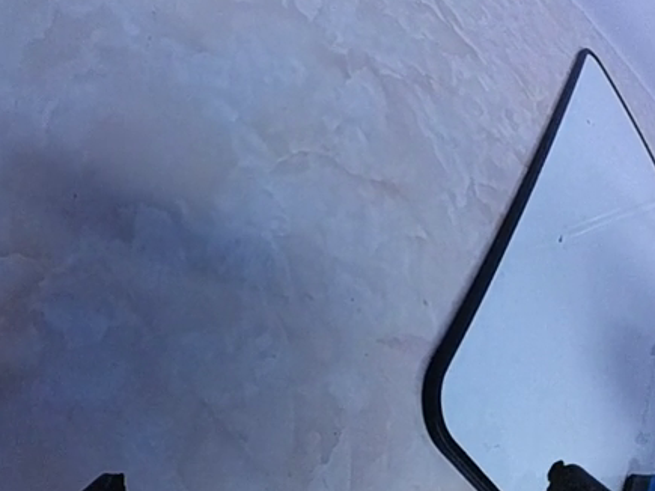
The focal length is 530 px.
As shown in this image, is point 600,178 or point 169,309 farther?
point 600,178

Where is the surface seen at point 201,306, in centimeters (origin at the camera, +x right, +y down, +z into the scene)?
(-3.7, 1.8, 15.4)

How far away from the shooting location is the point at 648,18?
1.677 ft

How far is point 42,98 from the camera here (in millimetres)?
138

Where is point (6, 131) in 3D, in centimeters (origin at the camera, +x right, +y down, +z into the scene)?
(-9.1, -3.2, 13.0)

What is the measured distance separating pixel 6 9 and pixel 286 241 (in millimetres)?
122

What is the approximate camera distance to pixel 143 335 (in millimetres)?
141

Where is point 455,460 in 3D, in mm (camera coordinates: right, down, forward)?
(51, 86, 198)

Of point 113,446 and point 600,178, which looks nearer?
point 113,446

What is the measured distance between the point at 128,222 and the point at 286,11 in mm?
118

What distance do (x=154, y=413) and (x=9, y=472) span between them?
0.143ft

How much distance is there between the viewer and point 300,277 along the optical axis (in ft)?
0.585

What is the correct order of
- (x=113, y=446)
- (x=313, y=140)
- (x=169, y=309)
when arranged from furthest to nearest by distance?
(x=313, y=140), (x=169, y=309), (x=113, y=446)

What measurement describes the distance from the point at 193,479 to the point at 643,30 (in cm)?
66.0

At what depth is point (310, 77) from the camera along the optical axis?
0.681ft

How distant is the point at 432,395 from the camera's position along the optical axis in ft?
0.651

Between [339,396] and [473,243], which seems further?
[473,243]

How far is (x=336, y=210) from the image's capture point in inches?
7.72

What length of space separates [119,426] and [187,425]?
2.0 centimetres

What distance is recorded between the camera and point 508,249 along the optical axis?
25.7 cm

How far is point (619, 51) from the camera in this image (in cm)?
56.7

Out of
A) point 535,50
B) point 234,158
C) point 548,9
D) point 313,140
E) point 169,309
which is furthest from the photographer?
point 548,9

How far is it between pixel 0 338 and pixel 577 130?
1.247ft
